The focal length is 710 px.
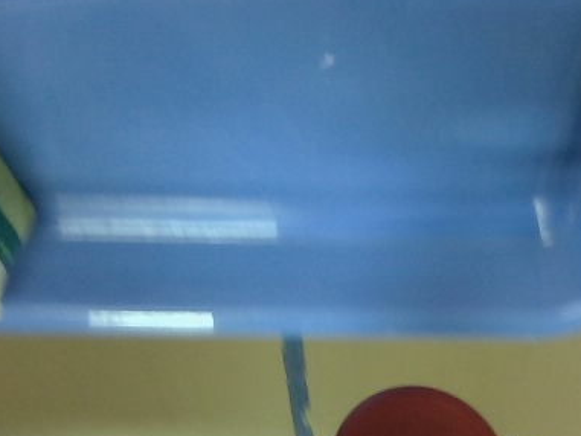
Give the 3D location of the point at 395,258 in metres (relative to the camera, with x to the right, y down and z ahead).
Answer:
(0.039, 0.015, 0.263)

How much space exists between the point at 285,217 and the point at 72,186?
0.242ft

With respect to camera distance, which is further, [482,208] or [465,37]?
[482,208]

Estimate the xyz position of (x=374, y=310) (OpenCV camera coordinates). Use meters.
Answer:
(0.031, 0.034, 0.257)

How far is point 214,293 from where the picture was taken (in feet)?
0.856

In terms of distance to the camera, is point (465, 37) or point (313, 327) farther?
point (313, 327)

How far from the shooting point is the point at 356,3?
0.632ft

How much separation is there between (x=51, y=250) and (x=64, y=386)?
118mm

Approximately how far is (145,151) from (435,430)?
140mm

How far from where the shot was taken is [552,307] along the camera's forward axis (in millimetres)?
247

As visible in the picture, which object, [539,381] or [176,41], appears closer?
[176,41]

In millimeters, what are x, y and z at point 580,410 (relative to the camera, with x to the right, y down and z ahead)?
(152, 102, 358)

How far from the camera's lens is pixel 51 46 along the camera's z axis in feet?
0.692

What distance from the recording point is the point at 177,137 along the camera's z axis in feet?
0.764

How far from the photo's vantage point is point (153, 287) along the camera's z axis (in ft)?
0.863

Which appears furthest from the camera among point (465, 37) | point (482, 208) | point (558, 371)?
point (558, 371)

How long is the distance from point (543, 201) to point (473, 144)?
0.129 ft

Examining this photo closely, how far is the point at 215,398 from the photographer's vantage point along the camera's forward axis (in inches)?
14.29

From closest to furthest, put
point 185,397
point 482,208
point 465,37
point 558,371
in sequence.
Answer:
1. point 465,37
2. point 482,208
3. point 558,371
4. point 185,397

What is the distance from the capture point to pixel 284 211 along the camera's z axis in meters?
0.256

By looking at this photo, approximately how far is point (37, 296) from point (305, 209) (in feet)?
0.330

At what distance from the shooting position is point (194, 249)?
26.8cm

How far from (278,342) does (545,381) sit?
0.441 feet
